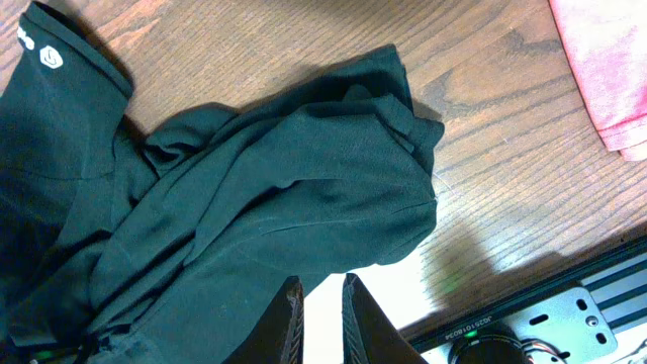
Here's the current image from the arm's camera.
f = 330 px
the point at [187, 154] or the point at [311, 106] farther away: point at [187, 154]
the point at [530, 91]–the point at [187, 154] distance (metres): 0.31
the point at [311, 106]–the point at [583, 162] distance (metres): 0.23
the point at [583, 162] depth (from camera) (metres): 0.27
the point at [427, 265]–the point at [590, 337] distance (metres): 0.14
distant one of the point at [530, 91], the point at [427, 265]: point at [427, 265]
